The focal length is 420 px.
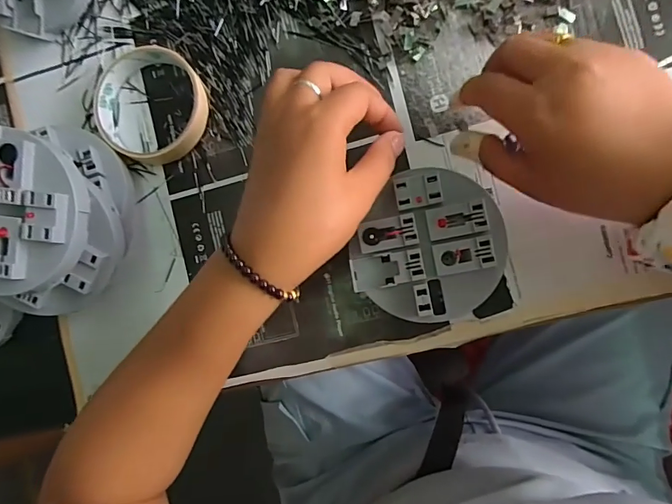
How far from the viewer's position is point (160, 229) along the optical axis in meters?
0.317

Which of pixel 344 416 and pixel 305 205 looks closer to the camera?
pixel 305 205

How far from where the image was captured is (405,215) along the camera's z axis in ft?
0.932

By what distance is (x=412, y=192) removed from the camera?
0.282 metres

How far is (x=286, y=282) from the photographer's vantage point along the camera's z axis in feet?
0.714

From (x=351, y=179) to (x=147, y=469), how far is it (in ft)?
0.719

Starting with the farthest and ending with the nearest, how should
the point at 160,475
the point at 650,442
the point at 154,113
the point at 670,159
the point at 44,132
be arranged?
the point at 650,442, the point at 154,113, the point at 44,132, the point at 160,475, the point at 670,159

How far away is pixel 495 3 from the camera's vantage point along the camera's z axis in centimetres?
30.5

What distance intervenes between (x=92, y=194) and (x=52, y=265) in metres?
0.051

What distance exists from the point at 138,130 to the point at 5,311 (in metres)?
0.170

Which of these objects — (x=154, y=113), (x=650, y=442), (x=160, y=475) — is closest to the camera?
(x=160, y=475)

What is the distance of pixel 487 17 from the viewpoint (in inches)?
12.03

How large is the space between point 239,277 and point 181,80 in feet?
0.652

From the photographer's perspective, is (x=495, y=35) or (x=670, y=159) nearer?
(x=670, y=159)

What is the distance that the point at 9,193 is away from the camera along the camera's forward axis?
239mm

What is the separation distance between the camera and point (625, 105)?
0.210 metres

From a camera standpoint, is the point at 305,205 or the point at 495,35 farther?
the point at 495,35

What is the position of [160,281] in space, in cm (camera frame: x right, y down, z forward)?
(-14.0, 2.4, 32.1)

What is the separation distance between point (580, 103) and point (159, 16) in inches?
11.83

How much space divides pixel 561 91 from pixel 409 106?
113 millimetres

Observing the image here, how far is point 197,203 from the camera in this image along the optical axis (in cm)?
31.9

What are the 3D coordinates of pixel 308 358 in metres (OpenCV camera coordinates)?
(-0.022, 0.083, 0.316)

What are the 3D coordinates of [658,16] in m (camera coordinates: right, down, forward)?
(0.209, -0.153, 0.294)
